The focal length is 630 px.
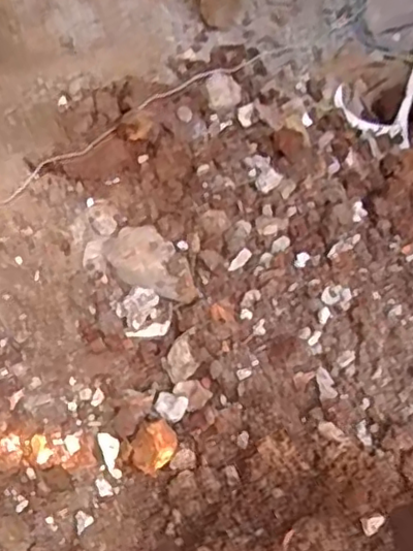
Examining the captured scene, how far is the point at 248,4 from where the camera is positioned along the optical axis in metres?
0.845

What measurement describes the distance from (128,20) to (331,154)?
0.322 m

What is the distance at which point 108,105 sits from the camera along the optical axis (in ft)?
2.443

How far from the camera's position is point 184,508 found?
0.504 m

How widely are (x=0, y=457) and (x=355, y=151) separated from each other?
0.490 meters

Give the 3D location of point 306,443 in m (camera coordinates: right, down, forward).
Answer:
(0.081, 0.137, 0.507)

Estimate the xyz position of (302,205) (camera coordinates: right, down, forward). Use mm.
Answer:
(91, -61, 673)

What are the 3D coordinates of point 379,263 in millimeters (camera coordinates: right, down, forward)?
(158, -4, 628)

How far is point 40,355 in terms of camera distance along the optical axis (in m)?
0.597

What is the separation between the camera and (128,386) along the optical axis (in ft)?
1.927

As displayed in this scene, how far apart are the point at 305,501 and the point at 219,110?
0.444 metres

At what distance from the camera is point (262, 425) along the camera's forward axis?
0.520 meters

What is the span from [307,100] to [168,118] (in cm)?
15.8

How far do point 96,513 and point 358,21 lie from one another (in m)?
0.635

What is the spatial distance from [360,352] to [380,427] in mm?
70

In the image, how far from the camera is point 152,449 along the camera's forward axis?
1.743ft

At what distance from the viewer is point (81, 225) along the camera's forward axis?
671mm

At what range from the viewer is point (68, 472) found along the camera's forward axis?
1.778 ft
